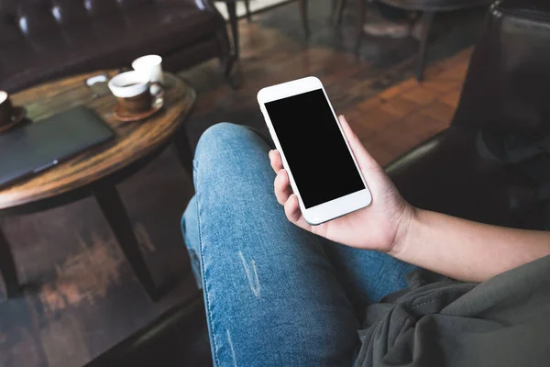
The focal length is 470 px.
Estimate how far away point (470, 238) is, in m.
0.45
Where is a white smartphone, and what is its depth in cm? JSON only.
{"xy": [313, 150], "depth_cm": 48.9}
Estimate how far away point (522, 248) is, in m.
0.43
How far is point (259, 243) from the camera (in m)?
0.48
